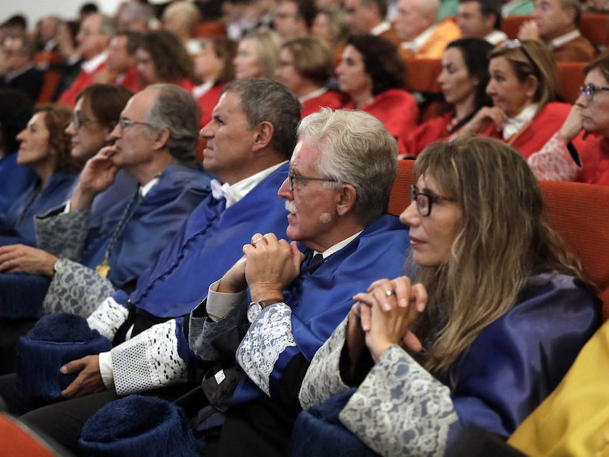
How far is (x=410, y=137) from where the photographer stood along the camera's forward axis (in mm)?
3682

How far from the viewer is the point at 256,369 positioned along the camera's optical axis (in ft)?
5.59

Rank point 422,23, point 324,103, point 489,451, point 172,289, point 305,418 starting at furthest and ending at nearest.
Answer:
point 422,23, point 324,103, point 172,289, point 305,418, point 489,451

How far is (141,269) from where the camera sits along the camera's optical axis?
2638 mm

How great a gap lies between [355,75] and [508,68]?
1.02m

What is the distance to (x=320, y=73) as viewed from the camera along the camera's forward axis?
4.25 m

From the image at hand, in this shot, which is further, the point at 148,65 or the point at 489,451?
the point at 148,65

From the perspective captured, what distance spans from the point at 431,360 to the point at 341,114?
681 mm

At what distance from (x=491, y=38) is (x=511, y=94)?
61.9 inches

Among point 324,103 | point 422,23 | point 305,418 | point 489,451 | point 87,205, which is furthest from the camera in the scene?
point 422,23

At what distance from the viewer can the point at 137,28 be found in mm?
6926

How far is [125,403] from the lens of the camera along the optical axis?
5.80 feet

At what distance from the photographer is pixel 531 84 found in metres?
3.13

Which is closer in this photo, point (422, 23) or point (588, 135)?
point (588, 135)

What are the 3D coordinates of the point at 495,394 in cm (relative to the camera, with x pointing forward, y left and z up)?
(136, -32, -28)

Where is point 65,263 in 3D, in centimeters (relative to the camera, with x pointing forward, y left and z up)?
(260, 76, -11)

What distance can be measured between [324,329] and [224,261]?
61cm

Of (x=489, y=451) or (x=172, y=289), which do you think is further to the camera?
(x=172, y=289)

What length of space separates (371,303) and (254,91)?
1125mm

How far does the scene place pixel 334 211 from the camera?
1882mm

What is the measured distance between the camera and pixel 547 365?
4.60ft

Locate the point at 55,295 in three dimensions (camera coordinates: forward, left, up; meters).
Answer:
(2.57, 0.78, -0.21)

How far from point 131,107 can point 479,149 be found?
166cm
